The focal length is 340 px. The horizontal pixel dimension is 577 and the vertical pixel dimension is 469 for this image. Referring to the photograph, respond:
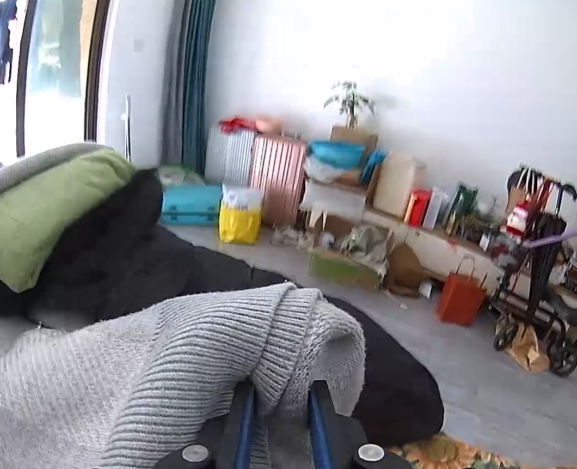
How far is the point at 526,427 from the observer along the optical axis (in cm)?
102.7

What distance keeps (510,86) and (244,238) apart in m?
2.102

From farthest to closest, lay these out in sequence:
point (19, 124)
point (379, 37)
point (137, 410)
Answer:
point (379, 37) > point (19, 124) > point (137, 410)

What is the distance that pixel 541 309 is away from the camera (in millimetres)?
1486

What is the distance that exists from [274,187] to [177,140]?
0.955 meters

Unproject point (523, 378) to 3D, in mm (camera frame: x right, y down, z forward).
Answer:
(1276, 687, 1344)

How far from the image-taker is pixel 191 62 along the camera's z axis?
2405 millimetres

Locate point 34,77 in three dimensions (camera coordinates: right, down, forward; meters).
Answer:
(-1.658, -1.179, 1.603)

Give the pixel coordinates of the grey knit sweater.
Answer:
[99, 387]

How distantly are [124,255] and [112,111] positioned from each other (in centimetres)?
232.6

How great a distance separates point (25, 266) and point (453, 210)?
83.23 inches

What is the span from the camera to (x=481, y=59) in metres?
1.754

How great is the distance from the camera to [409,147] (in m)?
2.145

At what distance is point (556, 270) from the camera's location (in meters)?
1.627

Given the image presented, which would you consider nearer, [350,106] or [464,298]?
[464,298]

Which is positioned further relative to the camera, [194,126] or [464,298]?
[194,126]

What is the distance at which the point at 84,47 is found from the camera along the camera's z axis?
181.7 centimetres

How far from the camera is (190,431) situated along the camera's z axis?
80 millimetres
